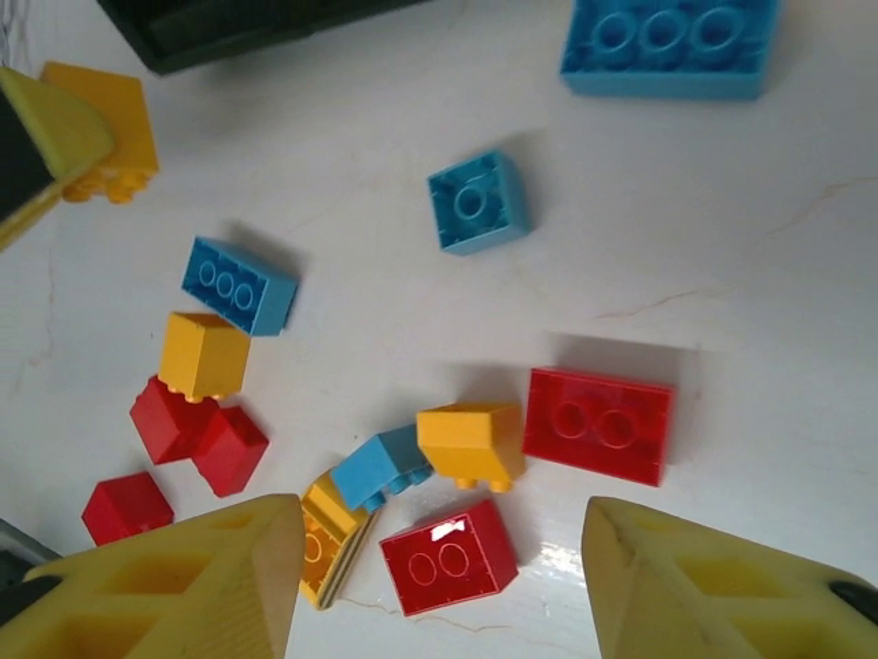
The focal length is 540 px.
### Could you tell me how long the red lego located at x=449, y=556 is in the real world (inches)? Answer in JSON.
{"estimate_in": 2.0}

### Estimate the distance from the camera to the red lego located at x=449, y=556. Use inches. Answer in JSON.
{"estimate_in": 8.4}

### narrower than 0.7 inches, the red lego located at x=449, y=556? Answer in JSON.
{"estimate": false}

